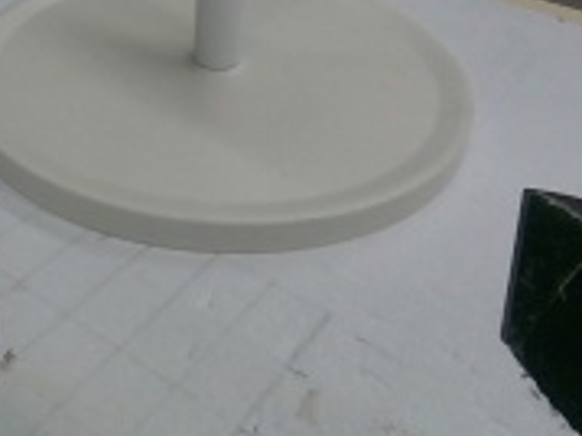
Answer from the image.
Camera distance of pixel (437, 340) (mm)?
Looks like 210 mm.

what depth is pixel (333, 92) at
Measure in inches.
The depth is 11.2 in.

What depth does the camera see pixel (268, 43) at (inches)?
Maybe 12.2 in.

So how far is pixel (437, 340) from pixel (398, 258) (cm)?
Roughly 3.3 cm in a straight line.

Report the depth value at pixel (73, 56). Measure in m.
I'd say 0.281 m.

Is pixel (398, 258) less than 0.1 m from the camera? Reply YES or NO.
NO

